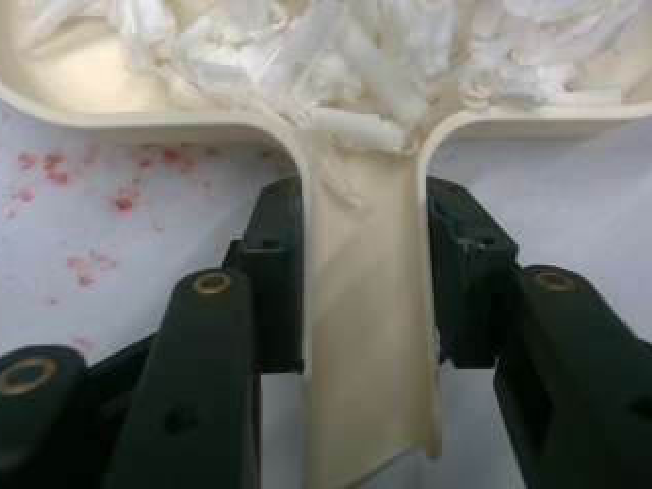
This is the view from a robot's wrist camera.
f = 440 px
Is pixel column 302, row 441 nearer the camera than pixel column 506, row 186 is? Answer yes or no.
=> yes
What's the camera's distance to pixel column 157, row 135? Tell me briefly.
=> It's about 9.4 cm away.
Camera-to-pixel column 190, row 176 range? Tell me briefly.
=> Estimated at 11.3 cm.
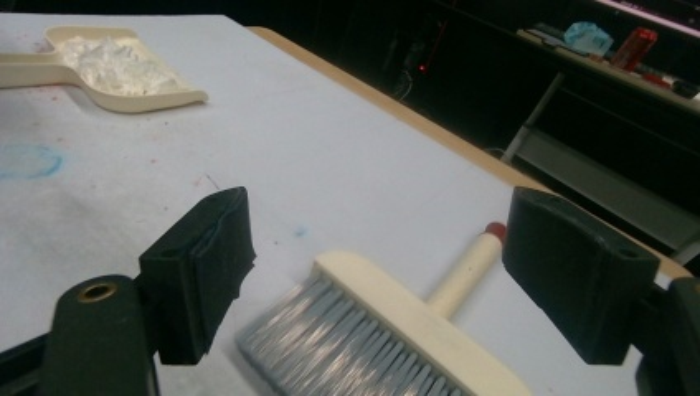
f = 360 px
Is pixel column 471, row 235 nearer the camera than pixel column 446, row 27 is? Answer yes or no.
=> yes
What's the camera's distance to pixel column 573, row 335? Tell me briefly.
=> It's about 7.4 cm away.
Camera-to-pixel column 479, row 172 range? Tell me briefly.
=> Estimated at 44.7 cm.
